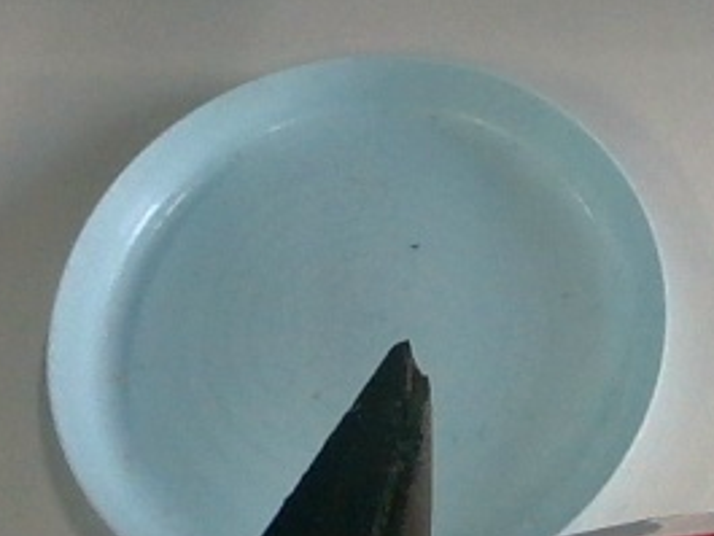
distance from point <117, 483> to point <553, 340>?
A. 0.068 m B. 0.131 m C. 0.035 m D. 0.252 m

B.

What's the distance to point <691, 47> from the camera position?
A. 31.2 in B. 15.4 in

B.

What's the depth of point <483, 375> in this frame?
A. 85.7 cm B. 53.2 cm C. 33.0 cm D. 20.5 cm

C.

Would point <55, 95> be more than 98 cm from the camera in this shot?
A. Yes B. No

B.

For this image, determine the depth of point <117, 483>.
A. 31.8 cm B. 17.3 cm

A.

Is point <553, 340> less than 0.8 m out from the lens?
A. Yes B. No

A.

